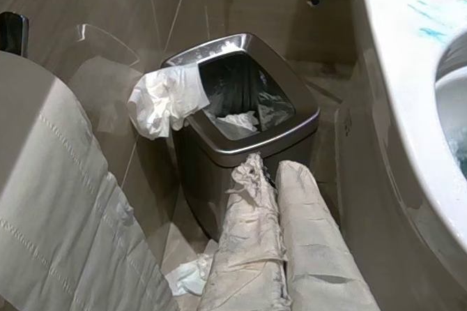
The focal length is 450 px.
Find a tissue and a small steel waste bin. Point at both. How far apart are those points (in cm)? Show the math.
Tissue: at (169, 96), depth ≈ 66.4 cm
Small steel waste bin: at (258, 93), depth ≈ 76.8 cm
Difference across the image ≈ 14.2 cm
Depth difference = 76.8 − 66.4 = 10.4 cm
Straight-line distance = √(difference across the image² + depth difference²) = √(14.2² + 10.4²) = 17.6 cm
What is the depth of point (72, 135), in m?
0.242
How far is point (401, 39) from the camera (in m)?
0.541
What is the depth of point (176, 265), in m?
0.863
